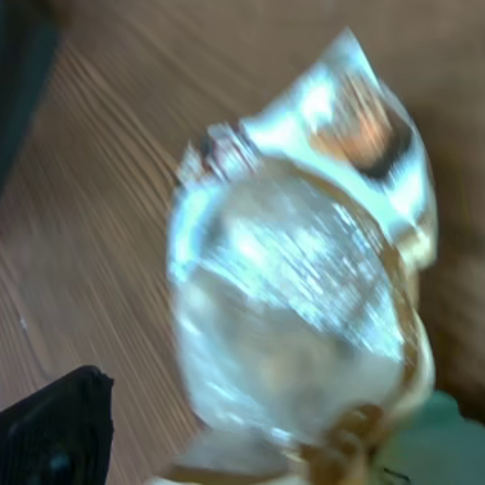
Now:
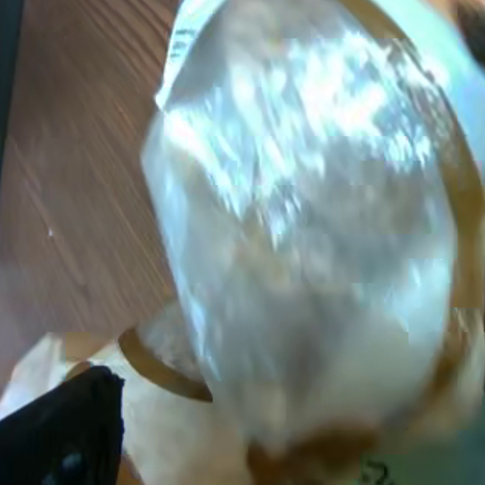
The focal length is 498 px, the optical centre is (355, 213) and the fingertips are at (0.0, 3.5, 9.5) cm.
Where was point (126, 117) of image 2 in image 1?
[123, 234]
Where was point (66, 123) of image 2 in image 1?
[59, 228]
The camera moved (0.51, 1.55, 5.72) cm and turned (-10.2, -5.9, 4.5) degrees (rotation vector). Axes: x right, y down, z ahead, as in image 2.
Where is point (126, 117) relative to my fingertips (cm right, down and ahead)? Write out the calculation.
Match in image 1: (123, 234)
Lens distortion: small
Corrected for the turn = (123, 234) rotated by (10.2, 5.9, -4.5) degrees = (181, 162)
Shift in x = 181 - 126 = 55 px
Pixels from centre = 181 - 355 = -174 px
Depth = (focal length * move right - pixels from centre * move ahead) / shift = (498 * 0.51 - (-174) * 5.72) / 55 = (253.98 - (-995.28)) / 55 = 1249.26 / 55 = 22.7 cm
Right of the camera = (x - centre x) * depth / focal length = (126 - 355) * 22.7 / 498 = -10.4 cm
Down from the camera = (y - centre y) * depth / focal length = (117 - 213) * 22.7 / 498 = -4.4 cm
From the fingertips = (right, down, depth) - fingertips = (-10.4, -4.4, 22.7) - (0.0, 3.5, 9.5) = (-10.4, -7.9, 13.2) cm
Between the fingers? no
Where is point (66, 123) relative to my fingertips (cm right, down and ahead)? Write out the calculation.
Match in image 1: (59, 228)
Lens distortion: small
Corrected for the turn = (59, 228) rotated by (10.2, 5.9, -4.5) degrees = (122, 161)
Shift in x = 122 - 66 = 56 px
Pixels from centre = 122 - 355 = -233 px
Depth = (focal length * move right - pixels from centre * move ahead) / shift = (498 * 0.51 - (-233) * 5.72) / 56 = (253.98 - (-1332.76)) / 56 = 1586.74 / 56 = 28.3 cm
Right of the camera ≈ -16.6 cm
Down from the camera ≈ -5.2 cm
From the fingertips = (right, down, depth) - fingertips = (-16.6, -5.2, 28.3) - (0.0, 3.5, 9.5) = (-16.6, -8.7, 18.8) cm
Between the fingers? no
